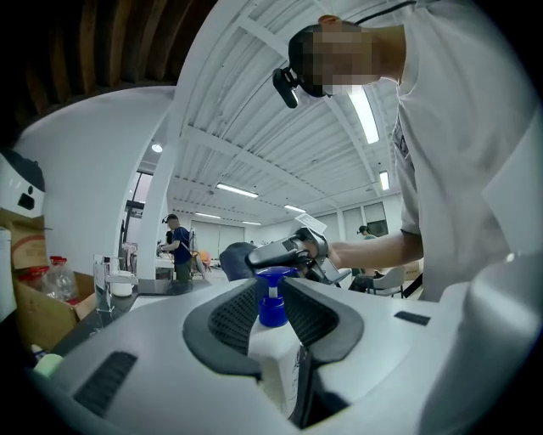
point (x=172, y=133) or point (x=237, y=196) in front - Point (x=172, y=133).
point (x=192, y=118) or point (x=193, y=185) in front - Point (x=192, y=118).
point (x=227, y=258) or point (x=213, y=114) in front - Point (x=227, y=258).
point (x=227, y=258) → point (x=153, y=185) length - 2.0 meters.
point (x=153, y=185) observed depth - 1.4 meters.
